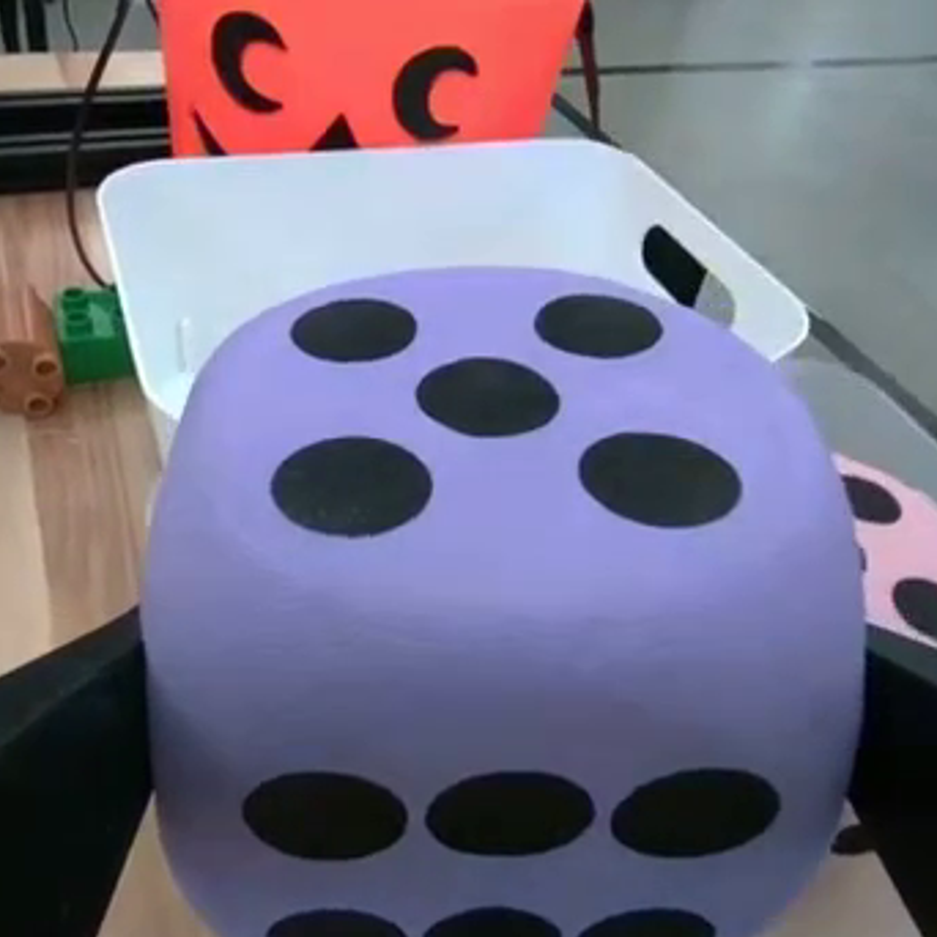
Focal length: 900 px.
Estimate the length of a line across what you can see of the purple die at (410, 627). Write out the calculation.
Actual size ≈ 7.3 cm
Opposite edges: (146, 627), (861, 627)
Size in pixels = 861 − 146 = 715 px
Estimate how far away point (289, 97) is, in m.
0.312
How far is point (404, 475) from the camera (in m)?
0.089
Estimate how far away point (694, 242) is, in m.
0.313
